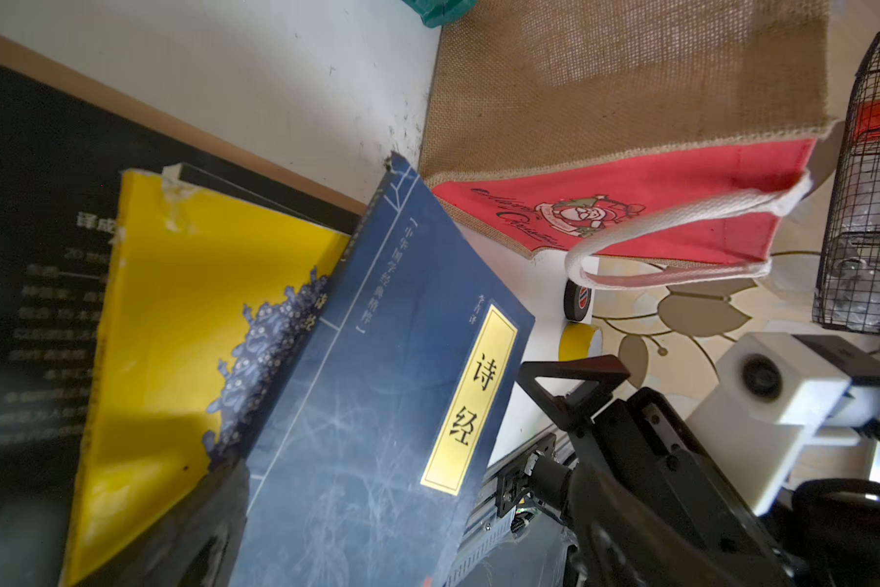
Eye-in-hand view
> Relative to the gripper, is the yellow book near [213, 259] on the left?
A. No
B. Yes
B. Yes
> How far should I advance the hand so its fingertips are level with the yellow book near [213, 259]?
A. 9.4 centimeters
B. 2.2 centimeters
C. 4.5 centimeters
B. 2.2 centimeters
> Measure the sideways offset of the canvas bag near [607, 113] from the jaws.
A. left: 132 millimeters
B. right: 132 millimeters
B. right: 132 millimeters
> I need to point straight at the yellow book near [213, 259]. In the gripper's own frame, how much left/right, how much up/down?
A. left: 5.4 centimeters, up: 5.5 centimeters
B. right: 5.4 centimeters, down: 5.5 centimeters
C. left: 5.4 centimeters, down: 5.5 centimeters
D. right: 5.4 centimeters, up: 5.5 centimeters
A. left: 5.4 centimeters, up: 5.5 centimeters
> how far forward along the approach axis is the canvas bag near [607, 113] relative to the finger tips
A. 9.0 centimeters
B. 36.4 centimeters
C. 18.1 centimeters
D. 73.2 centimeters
C. 18.1 centimeters
